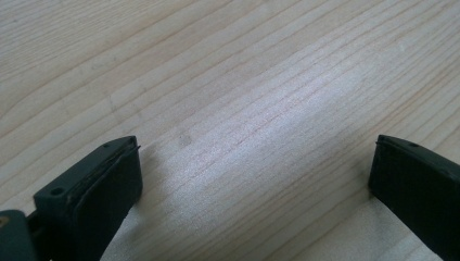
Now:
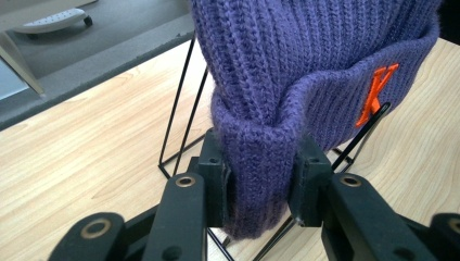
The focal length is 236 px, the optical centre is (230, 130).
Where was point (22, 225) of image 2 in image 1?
out of view
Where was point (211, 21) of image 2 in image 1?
moved
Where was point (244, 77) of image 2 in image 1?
moved
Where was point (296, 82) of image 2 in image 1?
moved
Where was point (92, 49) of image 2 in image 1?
out of view
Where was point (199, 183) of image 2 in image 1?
on the gripper
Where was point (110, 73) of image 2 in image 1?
out of view
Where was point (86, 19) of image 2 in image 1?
out of view
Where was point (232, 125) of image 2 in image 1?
moved
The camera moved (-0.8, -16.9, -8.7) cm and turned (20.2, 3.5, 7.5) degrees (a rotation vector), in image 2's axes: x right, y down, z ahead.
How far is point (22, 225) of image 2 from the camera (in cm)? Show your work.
Match in image 1: out of view, so can't triangulate
Depth ≈ 25.9 cm
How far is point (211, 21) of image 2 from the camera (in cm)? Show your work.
Match in image 1: it moved, so can't triangulate
Depth ≈ 6.2 cm
